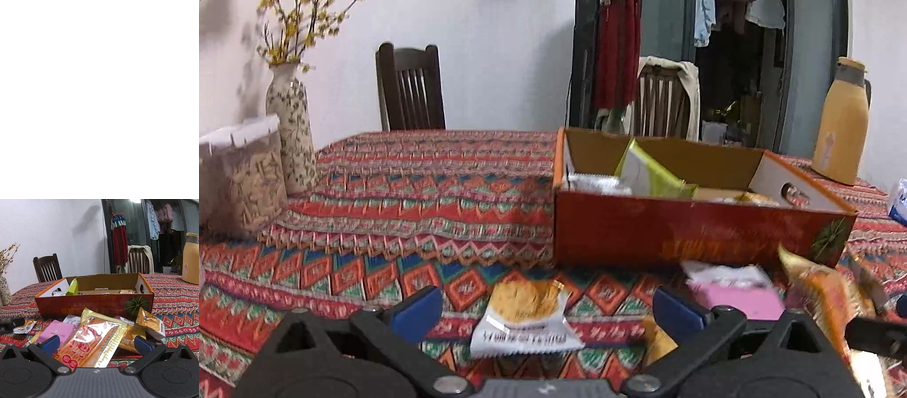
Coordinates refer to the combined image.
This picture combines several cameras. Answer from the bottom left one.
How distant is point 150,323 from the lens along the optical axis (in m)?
0.188

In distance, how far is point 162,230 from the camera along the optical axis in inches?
93.79

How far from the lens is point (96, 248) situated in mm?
1840

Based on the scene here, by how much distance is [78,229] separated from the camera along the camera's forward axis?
1.700 meters

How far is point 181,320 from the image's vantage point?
0.233 meters

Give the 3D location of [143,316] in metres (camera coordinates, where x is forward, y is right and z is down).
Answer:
(0.198, 0.082, 0.033)

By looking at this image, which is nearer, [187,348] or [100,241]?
[187,348]

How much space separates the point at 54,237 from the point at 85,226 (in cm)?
74.3

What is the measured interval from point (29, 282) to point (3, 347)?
30.56 inches

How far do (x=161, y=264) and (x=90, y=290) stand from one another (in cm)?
348.4

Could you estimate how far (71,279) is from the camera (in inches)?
19.34

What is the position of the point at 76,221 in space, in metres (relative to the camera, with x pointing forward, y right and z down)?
(1.638, -0.384, -1.373)

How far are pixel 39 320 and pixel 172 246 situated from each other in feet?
13.107

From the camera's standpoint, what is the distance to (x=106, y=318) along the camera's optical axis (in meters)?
0.209

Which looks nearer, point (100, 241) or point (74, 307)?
point (74, 307)

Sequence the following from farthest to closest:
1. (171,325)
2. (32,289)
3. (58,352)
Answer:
1. (32,289)
2. (171,325)
3. (58,352)

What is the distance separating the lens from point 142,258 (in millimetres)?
1522

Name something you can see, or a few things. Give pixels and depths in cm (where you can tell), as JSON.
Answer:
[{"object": "green packet", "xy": [72, 288], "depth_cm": 33.4}, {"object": "small gold packet", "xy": [150, 323], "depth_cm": 19.0}, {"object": "yellow thermos", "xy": [192, 260]}, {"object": "pink packet", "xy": [58, 332], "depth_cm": 19.4}, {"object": "open orange cardboard box", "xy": [81, 306]}]
